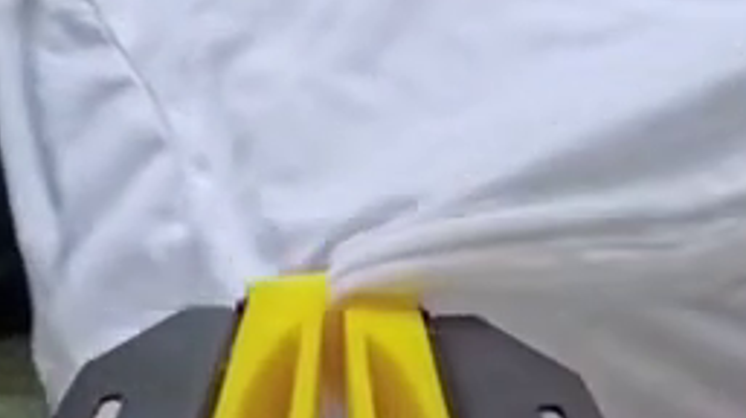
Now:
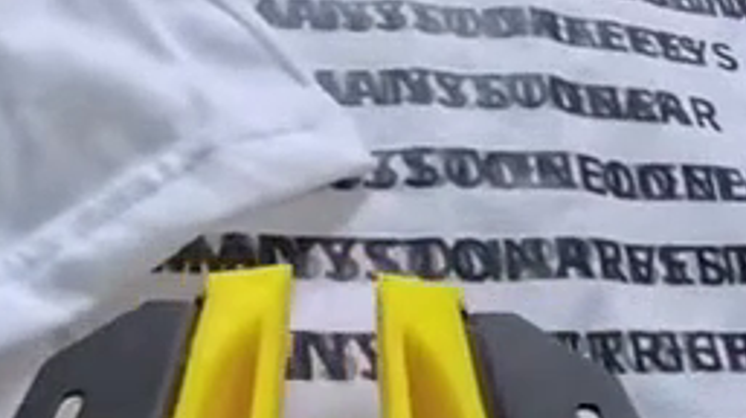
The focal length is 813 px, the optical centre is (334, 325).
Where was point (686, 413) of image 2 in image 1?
out of view
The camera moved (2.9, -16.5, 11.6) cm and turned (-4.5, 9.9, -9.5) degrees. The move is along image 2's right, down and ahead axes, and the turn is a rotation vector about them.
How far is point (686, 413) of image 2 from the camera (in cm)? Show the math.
In image 1: out of view, so can't triangulate
Estimated depth ≈ 19.1 cm
